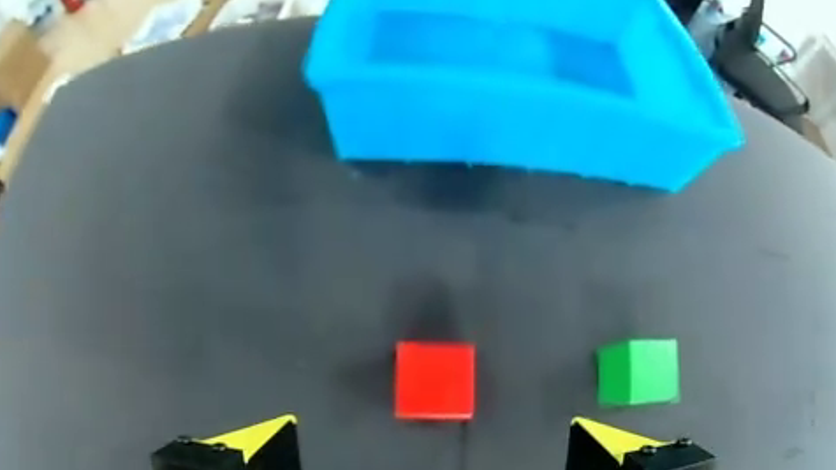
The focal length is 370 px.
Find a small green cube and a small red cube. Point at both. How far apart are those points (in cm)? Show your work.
Small green cube: pixel (638, 370), depth ≈ 14.7 cm
Small red cube: pixel (435, 379), depth ≈ 14.1 cm
Offset in the image plane ≈ 9.2 cm
Depth offset = 14.7 − 14.1 = 0.6 cm
Total distance = √(offset in the image plane² + depth offset²) = √(9.2² + 0.6²) = 9.2 cm
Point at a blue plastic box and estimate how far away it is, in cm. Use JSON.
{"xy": [458, 50], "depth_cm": 22.7}
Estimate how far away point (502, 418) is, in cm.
16.5
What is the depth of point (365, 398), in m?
0.164
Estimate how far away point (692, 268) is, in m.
0.196
